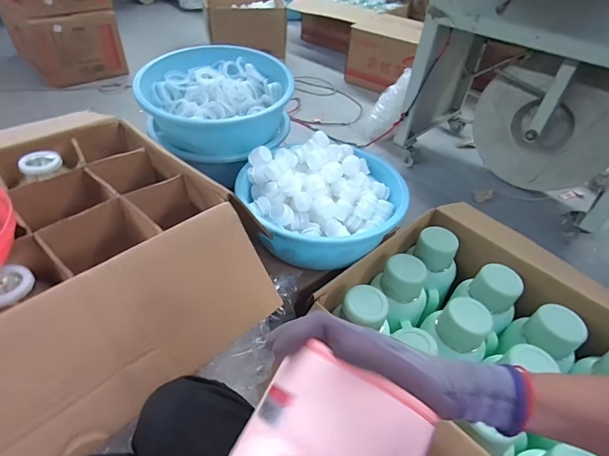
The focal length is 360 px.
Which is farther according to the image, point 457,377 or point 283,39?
point 283,39

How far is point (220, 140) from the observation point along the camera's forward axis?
0.874 m

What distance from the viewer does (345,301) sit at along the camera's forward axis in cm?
66.3

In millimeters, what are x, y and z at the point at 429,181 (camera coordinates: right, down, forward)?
(536, -201, 1535)

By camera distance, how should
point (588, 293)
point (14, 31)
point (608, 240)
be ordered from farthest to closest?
point (14, 31)
point (608, 240)
point (588, 293)

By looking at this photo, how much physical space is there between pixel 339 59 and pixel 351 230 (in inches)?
73.89

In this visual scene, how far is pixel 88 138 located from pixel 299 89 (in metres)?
1.499

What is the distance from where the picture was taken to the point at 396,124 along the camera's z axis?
1.449m

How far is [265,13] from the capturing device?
1.948 meters

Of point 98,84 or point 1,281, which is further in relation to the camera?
point 98,84

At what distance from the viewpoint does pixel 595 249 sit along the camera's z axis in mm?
1268

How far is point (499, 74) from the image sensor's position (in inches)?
48.75

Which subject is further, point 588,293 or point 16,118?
point 16,118

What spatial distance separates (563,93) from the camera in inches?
43.33

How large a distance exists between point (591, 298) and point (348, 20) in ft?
6.621

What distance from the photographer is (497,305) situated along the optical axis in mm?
737

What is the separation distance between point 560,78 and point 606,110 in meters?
0.181

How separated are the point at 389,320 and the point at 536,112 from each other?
3.088 feet

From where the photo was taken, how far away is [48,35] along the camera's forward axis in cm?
166.2

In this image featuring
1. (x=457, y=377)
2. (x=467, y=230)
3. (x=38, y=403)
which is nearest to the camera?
(x=457, y=377)

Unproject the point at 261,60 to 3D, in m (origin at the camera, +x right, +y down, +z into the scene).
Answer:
(-0.110, -0.424, 0.906)

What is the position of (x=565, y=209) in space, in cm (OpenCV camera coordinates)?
(92.2, -6.5, 126.2)

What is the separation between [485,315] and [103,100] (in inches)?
72.09
